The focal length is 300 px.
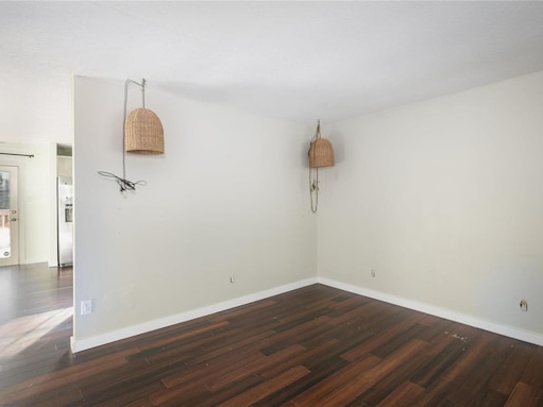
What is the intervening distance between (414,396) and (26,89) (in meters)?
4.29

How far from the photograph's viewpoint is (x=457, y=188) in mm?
3174

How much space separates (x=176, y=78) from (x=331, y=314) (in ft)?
9.55

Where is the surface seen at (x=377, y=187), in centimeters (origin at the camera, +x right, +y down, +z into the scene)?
(136, -20, 386)

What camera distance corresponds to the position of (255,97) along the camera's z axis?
129 inches

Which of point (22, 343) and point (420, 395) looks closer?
point (420, 395)

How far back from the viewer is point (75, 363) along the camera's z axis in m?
2.36

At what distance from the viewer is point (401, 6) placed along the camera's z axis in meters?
1.77

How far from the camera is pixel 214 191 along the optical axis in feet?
11.4

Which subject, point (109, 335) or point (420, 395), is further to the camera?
point (109, 335)

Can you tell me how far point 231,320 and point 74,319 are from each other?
4.73 feet

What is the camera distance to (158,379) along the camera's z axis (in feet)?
7.06

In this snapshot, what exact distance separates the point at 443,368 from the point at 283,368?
123 centimetres

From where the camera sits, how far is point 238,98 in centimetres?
330

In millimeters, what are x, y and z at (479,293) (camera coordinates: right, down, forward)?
(2085, 906, 3011)

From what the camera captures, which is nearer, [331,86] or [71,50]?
[71,50]

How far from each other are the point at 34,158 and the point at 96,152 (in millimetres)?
4781

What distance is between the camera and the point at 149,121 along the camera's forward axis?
8.72 ft

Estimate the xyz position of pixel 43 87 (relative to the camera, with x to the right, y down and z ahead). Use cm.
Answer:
(-225, -114, 293)

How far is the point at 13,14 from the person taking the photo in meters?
1.79

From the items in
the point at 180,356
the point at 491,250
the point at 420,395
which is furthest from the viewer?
the point at 491,250

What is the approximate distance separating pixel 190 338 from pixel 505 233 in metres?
3.15

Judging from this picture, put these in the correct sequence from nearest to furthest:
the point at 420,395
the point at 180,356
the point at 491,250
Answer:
the point at 420,395
the point at 180,356
the point at 491,250
